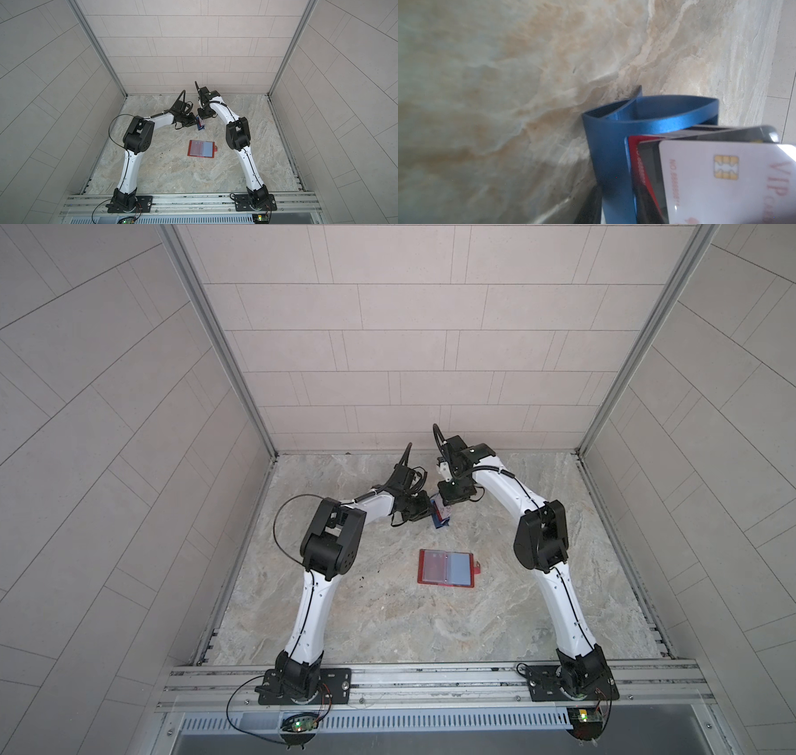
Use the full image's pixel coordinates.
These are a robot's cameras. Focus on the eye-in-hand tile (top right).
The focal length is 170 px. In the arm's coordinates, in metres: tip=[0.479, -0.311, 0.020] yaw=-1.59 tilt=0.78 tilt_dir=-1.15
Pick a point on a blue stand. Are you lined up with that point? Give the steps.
Blue stand: pixel (609, 158)
Where the gripper would land if it went straight down: (616, 194)
Offset right in the image ≈ -0.010 m
Offset up in the image ≈ 0.025 m
Image right, in the arm's axes = (cos(yaw), sin(yaw)) = (cos(-1.59), sin(-1.59)) = (-0.019, -1.000)
Image up, in the arm's axes = (-sin(yaw), cos(yaw)) = (1.000, -0.019)
Move = offset right * image right + offset up * image up = -0.010 * (-0.019, -1.000) + 0.025 * (1.000, -0.019) = (0.025, 0.010) m
Goal = tip + move = (0.479, -0.311) + (0.025, 0.010) = (0.504, -0.301) m
Length of the move = sqrt(0.025^2 + 0.010^2) = 0.027 m
Lined up (within 0.02 m)? 0.027 >= 0.02, so no
